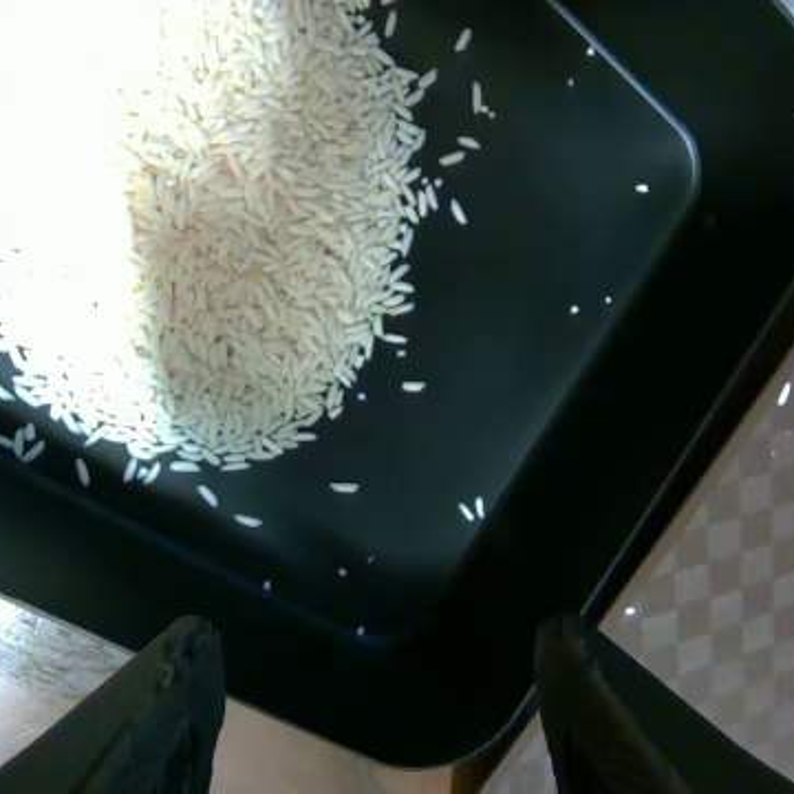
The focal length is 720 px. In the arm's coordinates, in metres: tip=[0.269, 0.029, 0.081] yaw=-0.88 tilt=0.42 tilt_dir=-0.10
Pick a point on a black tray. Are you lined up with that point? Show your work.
Black tray: at (552, 426)
Going straight down, the gripper lands at: (259, 474)
Error right in the picture ~ 0.082 m
Error up in the picture ~ 0.009 m
Picture right, in the arm's axes = (cos(yaw), sin(yaw)) = (cos(-0.88), sin(-0.88)) = (0.637, -0.771)
Picture up, in the arm's axes = (-sin(yaw), cos(yaw)) = (0.771, 0.637)
Move = error right * picture right + error up * picture up = 0.082 * (0.637, -0.771) + 0.009 * (0.771, 0.637) = (0.059, -0.057) m
New position = tip + move = (0.269, 0.029) + (0.059, -0.057) = (0.328, -0.028) m
Distance to move = sqrt(0.059**2 + (-0.057)**2) = 0.082 m
Lined up (within 0.02 m)? 0.082 >= 0.02, so no
